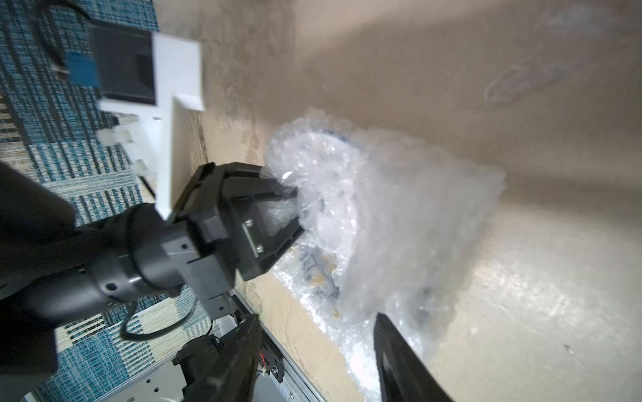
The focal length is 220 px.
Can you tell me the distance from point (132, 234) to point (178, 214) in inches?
1.81

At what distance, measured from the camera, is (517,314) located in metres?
0.121

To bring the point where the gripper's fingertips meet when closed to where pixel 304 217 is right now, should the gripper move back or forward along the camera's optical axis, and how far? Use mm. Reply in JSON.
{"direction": "forward", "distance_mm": 57}

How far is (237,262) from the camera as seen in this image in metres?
0.147

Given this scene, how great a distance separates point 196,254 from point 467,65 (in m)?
0.163

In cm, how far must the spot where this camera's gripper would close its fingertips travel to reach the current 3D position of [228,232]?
6.8

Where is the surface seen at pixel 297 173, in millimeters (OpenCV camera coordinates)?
(-12, -15, 142)

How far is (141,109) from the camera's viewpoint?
0.114m

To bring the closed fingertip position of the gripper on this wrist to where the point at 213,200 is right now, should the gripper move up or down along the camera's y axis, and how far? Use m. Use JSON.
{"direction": "up", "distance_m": 0.050}

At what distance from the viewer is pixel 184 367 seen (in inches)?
14.55

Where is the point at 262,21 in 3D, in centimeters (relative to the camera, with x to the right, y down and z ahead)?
(-5.1, -15.7, 21.3)

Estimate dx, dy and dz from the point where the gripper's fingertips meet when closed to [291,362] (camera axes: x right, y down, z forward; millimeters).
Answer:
(-45, 209, 290)

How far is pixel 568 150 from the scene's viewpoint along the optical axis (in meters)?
0.093

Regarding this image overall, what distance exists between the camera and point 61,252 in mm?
126

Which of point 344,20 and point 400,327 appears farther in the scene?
point 344,20

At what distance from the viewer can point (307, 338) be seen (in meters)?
0.316

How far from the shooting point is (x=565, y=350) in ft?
0.360

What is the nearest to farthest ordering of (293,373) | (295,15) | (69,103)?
(295,15) → (293,373) → (69,103)

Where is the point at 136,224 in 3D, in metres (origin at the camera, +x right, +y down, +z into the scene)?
(-0.115, 0.015, 0.144)

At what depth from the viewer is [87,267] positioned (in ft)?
0.437

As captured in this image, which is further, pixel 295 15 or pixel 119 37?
pixel 295 15

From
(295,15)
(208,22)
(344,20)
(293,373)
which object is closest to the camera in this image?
(344,20)

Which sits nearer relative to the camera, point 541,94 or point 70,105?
point 541,94

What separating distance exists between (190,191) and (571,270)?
7.95 inches

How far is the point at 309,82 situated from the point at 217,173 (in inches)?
4.06

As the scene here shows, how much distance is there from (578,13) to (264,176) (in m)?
0.161

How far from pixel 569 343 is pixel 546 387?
0.101 ft
